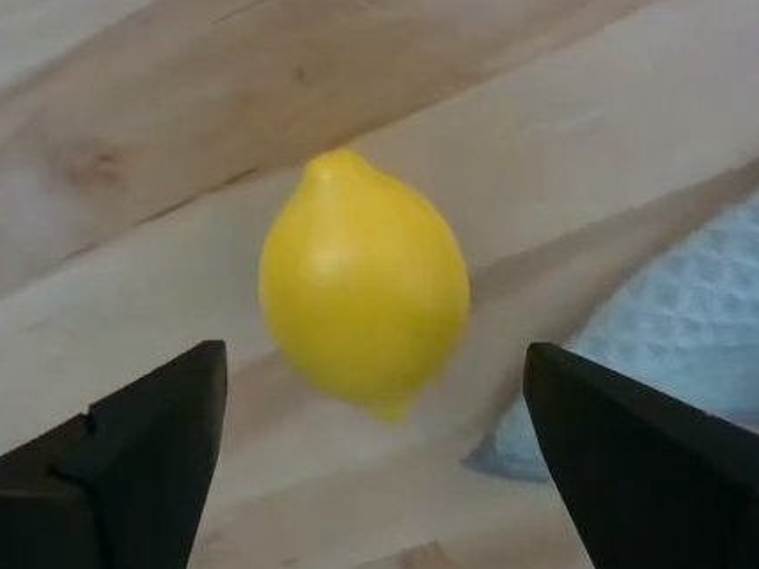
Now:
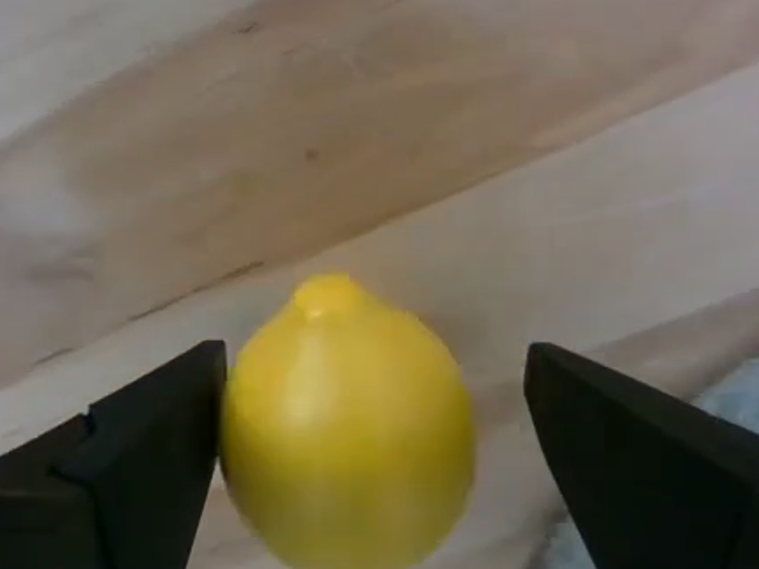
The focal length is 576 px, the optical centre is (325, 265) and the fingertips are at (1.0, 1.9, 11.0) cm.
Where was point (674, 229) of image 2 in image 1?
[597, 142]
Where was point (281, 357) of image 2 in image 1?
[304, 220]
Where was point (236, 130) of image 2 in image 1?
[242, 53]
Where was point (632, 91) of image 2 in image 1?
[553, 27]
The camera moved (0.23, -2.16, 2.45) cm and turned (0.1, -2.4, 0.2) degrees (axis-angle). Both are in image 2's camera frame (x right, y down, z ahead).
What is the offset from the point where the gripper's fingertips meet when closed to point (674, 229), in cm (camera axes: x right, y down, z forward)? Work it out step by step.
Same point in image 1: (597, 142)
Lens distortion: small
Corrected for the turn = (597, 142) rotated by (-0.1, 2.4, -0.2) degrees = (627, 139)
Parallax in y = 139 - 229 = -90 px
Pixels from centre = 139 - 265 = -126 px
Depth = (focal length * move down - pixels from centre * move ahead) / parallax = (576 * (-2.16) - (-126) * 2.45) / (-90) = (-1244.16 - (-308.7)) / (-90) = -935.46 / (-90) = 10.4 cm
Right of the camera = (x - centre x) * depth / focal length = (674 - 325) * 10.4 / 576 = 6.3 cm
Down from the camera = (y - centre y) * depth / focal length = (229 - 265) * 10.4 / 576 = -0.7 cm
From the fingertips = (right, down, depth) - fingertips = (6.3, -0.7, 10.4) - (1.0, 1.9, 11.0) = (5.3, -2.6, -0.6) cm
Between the fingers? no
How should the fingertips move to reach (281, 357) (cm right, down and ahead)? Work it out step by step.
Same point in image 1: (304, 220)
Lens distortion: small
Corrected for the turn = (304, 220) rotated by (-0.1, 2.4, -0.2) degrees = (328, 221)
Parallax in y = 221 - 357 = -136 px
Pixels from centre = 221 - 265 = -44 px
Depth = (focal length * move down - pixels from centre * move ahead) / parallax = (576 * (-2.16) - (-44) * 2.45) / (-136) = (-1244.16 - (-107.8)) / (-136) = -1136.36 / (-136) = 8.4 cm
Right of the camera = (x - centre x) * depth / focal length = (281 - 325) * 8.4 / 576 = -0.6 cm
Down from the camera = (y - centre y) * depth / focal length = (357 - 265) * 8.4 / 576 = 1.3 cm
From the fingertips = (right, down, depth) - fingertips = (-0.6, 1.3, 8.4) - (1.0, 1.9, 11.0) = (-1.6, -0.6, -2.6) cm
Between the fingers? maybe
